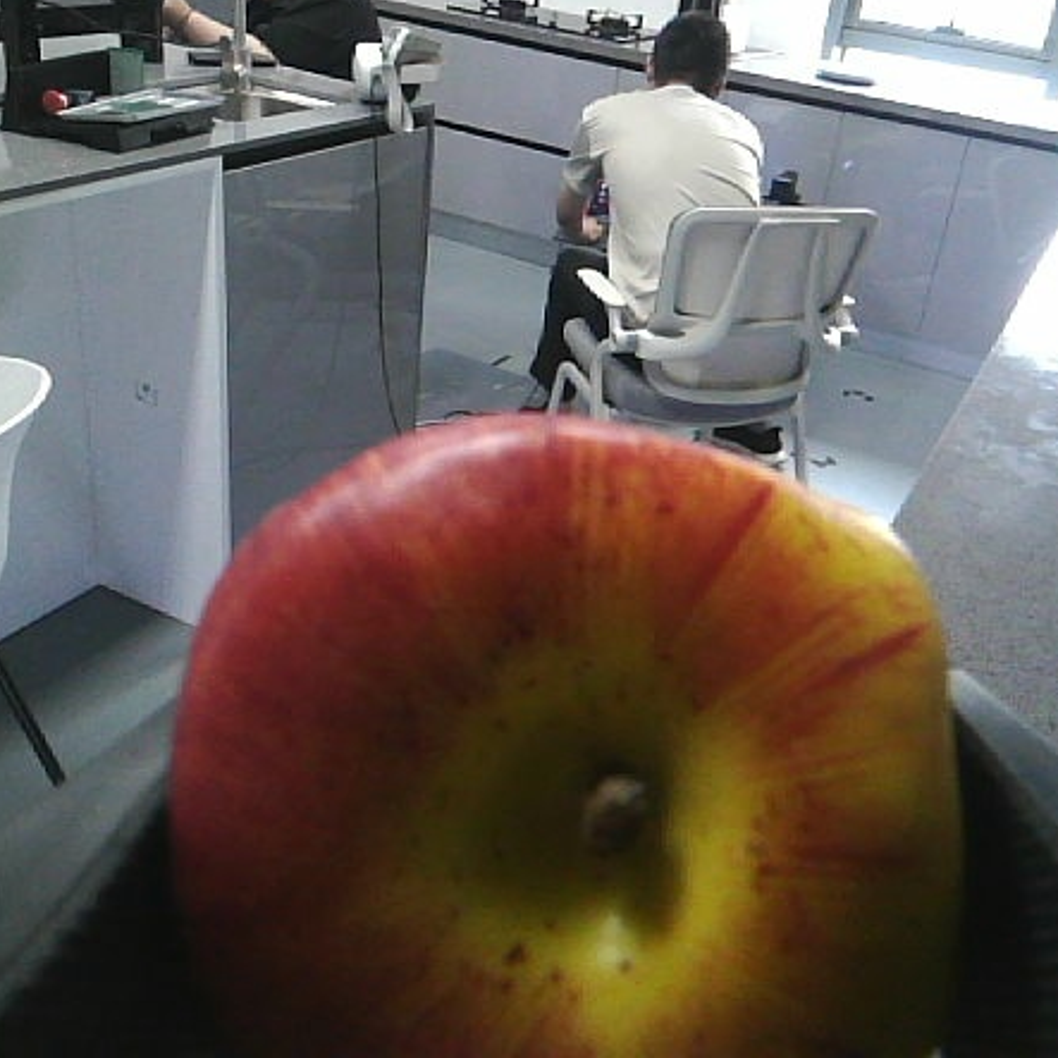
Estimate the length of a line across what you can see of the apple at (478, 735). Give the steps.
Physical size ~ 6.1 cm
Edge pixels: (175, 735), (951, 735)
Size in the image = 951 - 175 = 776 px
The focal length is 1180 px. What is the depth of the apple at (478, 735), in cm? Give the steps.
Distance from the camera = focal length * physical size / size in the image = 1180 * 6.1 / 776 = 9.3 cm
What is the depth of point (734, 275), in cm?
221.2
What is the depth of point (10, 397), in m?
1.469
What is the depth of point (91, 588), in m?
2.316
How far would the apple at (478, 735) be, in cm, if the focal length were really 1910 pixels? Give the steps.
Distance from the camera = focal length * physical size / size in the image = 1910 * 6.1 / 776 = 15.0 cm
